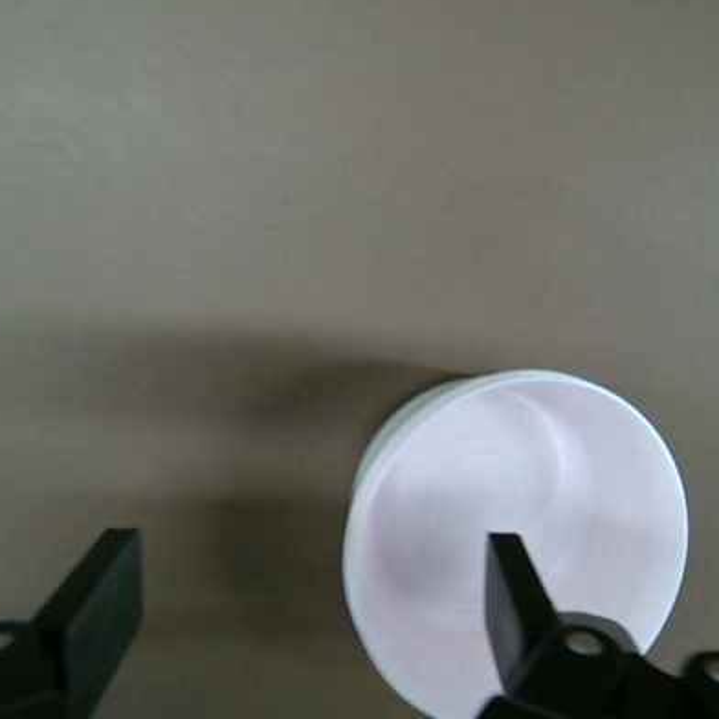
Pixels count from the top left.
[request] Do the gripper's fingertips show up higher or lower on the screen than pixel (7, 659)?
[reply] Higher.
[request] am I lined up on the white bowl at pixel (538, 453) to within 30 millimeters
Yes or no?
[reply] No.
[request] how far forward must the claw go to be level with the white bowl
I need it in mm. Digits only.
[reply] 98
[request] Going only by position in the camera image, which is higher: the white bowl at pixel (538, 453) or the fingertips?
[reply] The white bowl at pixel (538, 453).
